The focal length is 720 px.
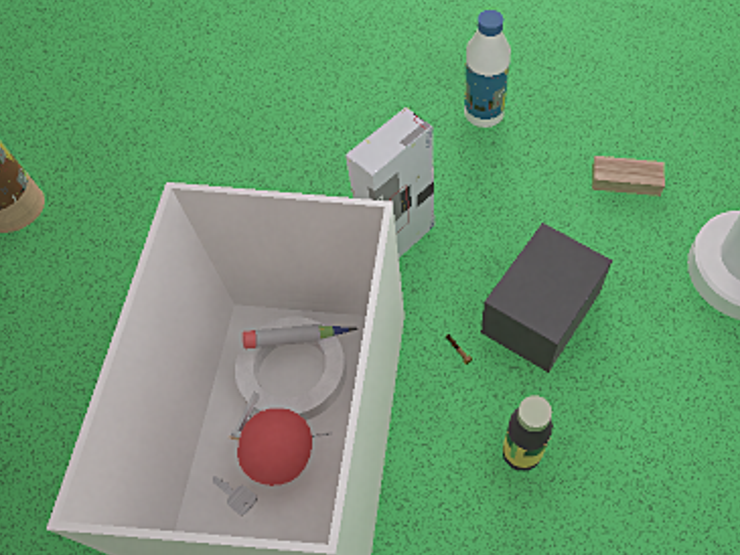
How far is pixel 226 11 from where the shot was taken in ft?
3.66

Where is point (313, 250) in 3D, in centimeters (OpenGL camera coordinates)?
(-5.3, 2.6, -72.9)

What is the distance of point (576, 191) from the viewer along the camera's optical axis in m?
0.90

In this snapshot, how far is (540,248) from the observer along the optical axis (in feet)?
2.55

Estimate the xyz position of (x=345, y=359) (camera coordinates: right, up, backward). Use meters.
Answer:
(-0.025, -0.092, -0.812)

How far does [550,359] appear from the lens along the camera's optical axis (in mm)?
754

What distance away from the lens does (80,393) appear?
82.5 cm

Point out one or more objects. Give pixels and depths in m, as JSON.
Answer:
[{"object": "bottle", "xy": [528, 434], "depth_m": 0.646}, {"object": "box", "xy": [398, 175], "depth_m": 0.752}]

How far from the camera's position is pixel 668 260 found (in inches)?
33.14

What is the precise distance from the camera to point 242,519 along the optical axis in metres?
0.73

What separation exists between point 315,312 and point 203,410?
159mm

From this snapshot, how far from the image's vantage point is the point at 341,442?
0.76 meters
